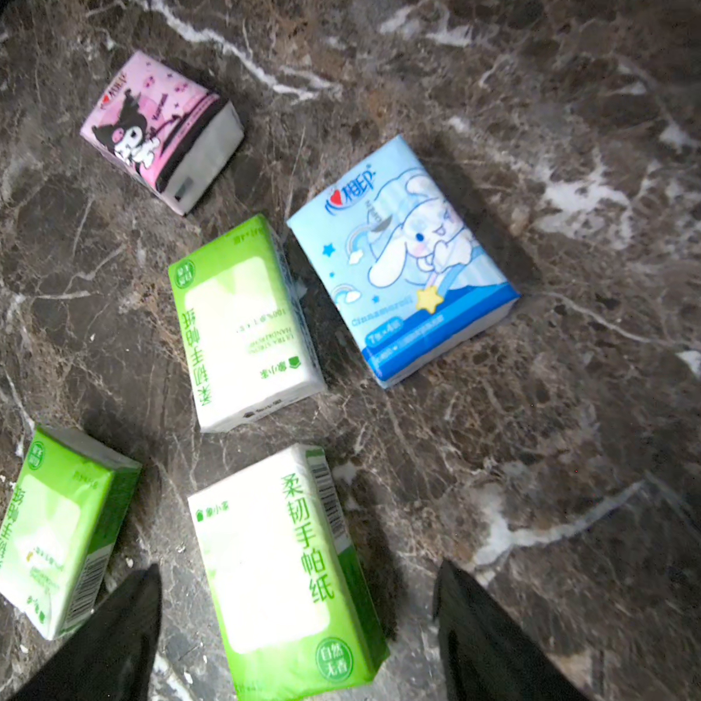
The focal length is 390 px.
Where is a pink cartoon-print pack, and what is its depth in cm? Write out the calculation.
Position in the image: (152, 110)
Edges: (118, 162), (179, 74)
Span in pixels = √((179 − 118)² + (162 − 74)²) = 107 px
Real span ≈ 5.1 cm
Depth = focal length × real span ÷ span in pixels = 390 × 5.1 ÷ 107 = 18.6 cm
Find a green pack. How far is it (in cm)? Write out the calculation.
Position in the image: (74, 488)
Edges: (5, 515), (111, 552)
Span in pixels = √((111 − 5)² + (552 − 515)²) = 112 px
Real span ≈ 5.4 cm
Depth = focal length × real span ÷ span in pixels = 390 × 5.4 ÷ 112 = 18.8 cm
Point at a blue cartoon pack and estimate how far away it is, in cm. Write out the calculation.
Position in the image: (417, 285)
Edges: (334, 183), (453, 345)
Span in pixels = √((453 − 334)² + (345 − 183)²) = 201 px
Real span ≈ 7.3 cm
Depth = focal length × real span ÷ span in pixels = 390 × 7.3 ÷ 201 = 14.2 cm
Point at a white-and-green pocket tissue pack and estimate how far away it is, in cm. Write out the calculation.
Position in the image: (246, 337)
Edges: (183, 342), (298, 304)
Span in pixels = √((298 − 183)² + (342 − 304)²) = 121 px
Real span ≈ 5.2 cm
Depth = focal length × real span ÷ span in pixels = 390 × 5.2 ÷ 121 = 16.8 cm
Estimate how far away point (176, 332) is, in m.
0.205
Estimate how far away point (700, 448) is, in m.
0.124
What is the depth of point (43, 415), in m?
0.230
